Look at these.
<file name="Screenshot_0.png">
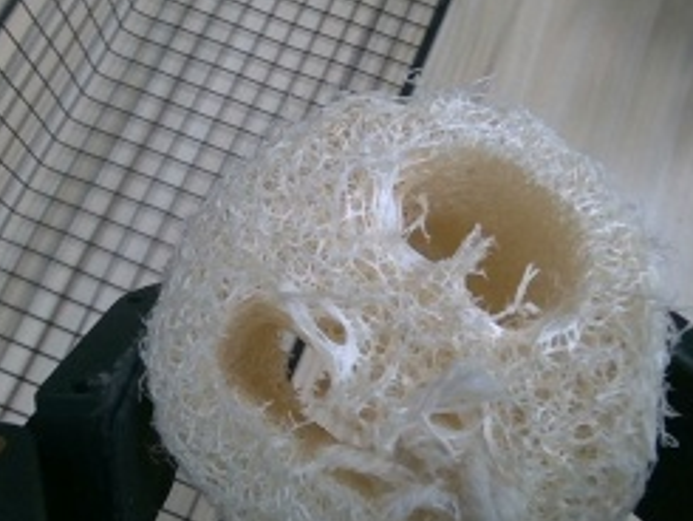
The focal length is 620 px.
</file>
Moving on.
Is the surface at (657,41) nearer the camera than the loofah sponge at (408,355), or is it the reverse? The closer one is the loofah sponge at (408,355).
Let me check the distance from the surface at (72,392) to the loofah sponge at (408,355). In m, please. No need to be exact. About 0.04 m, straight-line.
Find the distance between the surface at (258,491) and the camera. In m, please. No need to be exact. The depth is 0.06 m.
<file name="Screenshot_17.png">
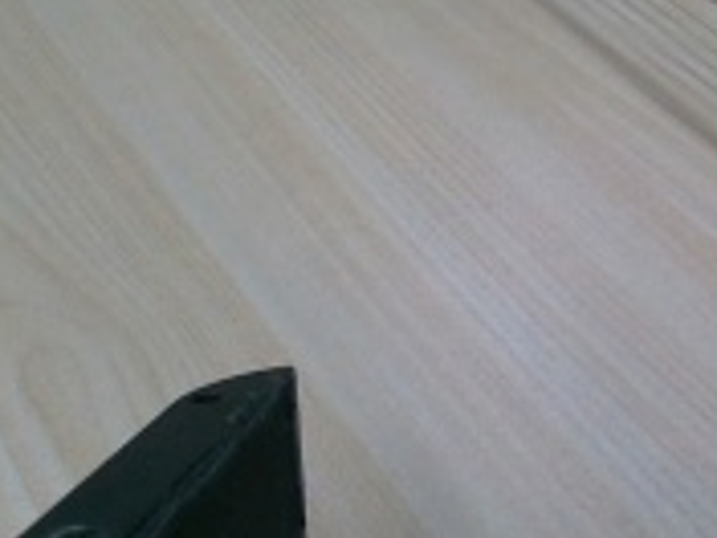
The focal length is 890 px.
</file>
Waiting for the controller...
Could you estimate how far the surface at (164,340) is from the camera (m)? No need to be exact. Roughly 0.17 m from the viewpoint.
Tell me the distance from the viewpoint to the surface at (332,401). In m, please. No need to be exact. That's 0.16 m.
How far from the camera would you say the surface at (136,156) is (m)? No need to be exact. Around 0.20 m.
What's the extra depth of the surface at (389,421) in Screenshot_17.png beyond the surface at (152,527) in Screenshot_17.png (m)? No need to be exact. The surface at (389,421) in Screenshot_17.png is 0.08 m farther back.
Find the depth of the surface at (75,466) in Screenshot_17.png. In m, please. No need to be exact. About 0.16 m from the camera.
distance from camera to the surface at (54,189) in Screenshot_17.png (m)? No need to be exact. It's 0.20 m away.
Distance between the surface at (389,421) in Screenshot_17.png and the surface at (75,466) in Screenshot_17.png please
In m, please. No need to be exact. My estimate is 0.05 m.
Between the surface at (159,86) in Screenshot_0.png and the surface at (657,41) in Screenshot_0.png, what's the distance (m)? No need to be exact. It comes to 0.26 m.
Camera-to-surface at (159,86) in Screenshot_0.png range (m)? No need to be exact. Its depth is about 0.30 m.
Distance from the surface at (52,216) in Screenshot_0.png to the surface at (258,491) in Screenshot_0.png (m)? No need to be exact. 0.25 m or so.
